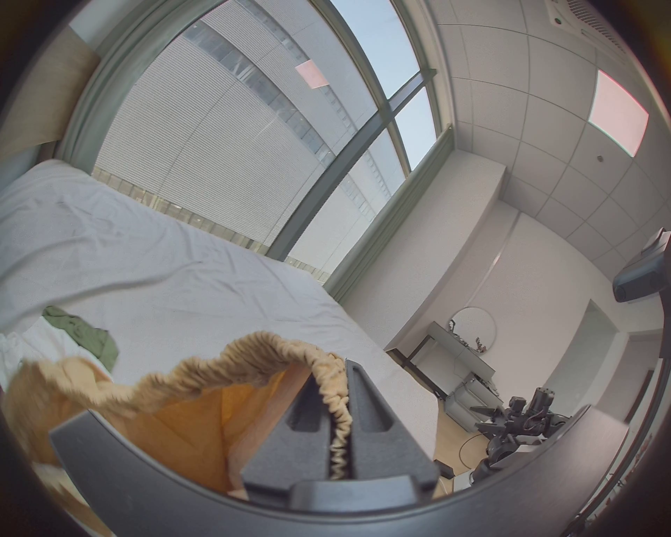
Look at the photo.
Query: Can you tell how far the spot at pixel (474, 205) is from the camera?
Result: About 1.76 metres from the camera.
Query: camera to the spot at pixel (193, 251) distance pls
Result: Around 0.64 metres.
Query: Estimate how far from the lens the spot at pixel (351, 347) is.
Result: Somewhere near 0.88 metres.
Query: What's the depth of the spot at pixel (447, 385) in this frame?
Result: 1.96 metres.
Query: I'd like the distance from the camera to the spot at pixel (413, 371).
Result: 2.21 metres.
